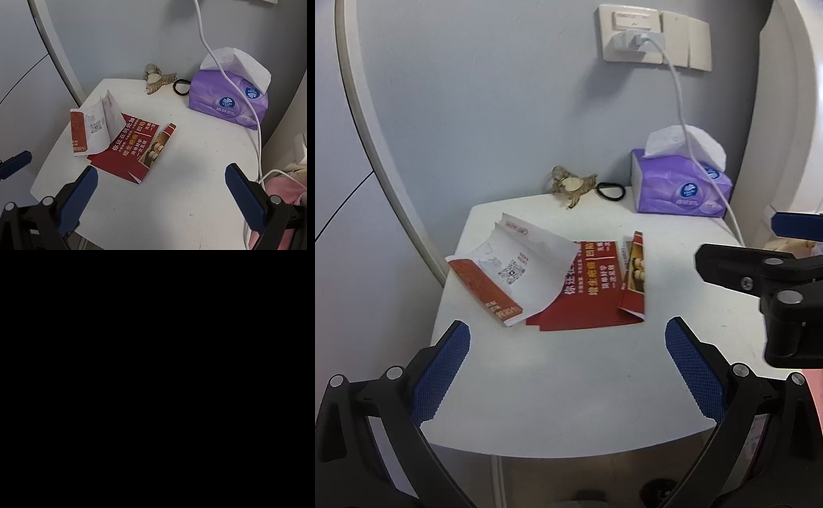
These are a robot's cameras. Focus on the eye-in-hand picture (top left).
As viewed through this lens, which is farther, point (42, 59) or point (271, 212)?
point (42, 59)

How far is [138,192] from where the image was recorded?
0.198 metres

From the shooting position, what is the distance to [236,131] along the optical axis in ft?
0.756

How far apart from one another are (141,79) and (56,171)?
0.866ft

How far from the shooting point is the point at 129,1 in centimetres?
21.4

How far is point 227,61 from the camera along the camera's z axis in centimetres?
19.4

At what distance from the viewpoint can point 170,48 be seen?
27.6 cm

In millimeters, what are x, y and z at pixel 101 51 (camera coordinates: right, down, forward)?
(-122, -166, 323)

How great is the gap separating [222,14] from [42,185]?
0.415 meters

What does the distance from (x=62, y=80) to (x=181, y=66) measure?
323 mm

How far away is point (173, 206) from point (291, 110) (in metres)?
0.280

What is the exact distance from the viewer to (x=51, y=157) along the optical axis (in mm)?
254

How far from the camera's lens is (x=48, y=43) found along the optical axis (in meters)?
0.295

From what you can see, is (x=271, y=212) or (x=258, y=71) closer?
(x=271, y=212)

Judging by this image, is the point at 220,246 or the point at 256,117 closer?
the point at 220,246

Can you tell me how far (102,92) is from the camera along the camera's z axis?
13.57 inches

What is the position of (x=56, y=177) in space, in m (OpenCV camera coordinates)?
(-0.168, 0.090, 0.226)

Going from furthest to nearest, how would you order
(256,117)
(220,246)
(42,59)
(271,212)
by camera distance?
(42,59), (256,117), (220,246), (271,212)

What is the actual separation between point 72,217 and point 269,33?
0.322 metres

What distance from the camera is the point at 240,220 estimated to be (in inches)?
5.88

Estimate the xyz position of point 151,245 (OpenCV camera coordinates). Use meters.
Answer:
(-0.005, 0.145, 0.151)

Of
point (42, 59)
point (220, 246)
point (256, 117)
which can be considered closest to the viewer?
point (220, 246)

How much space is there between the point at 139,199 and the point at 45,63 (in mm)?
383
